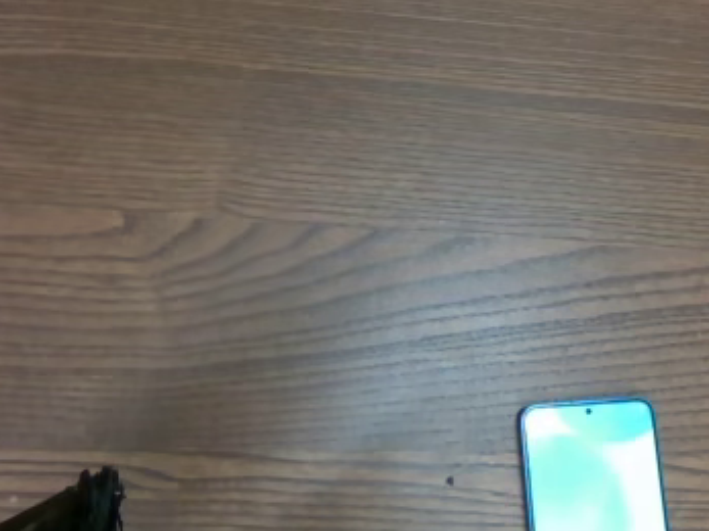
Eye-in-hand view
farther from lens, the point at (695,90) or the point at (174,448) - the point at (695,90)
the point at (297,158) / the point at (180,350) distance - 12.0 centimetres
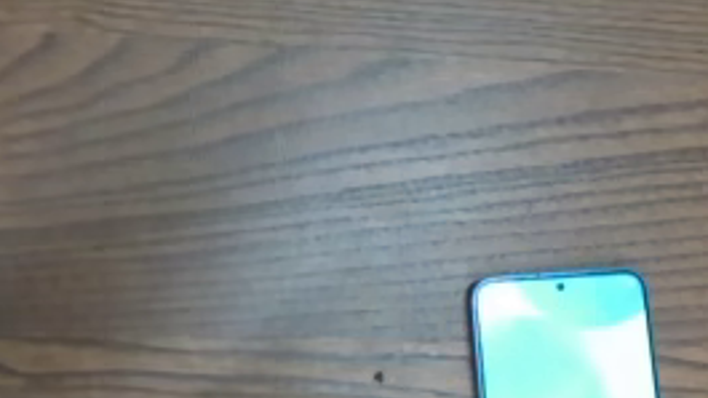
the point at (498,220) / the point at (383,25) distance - 9.6 centimetres
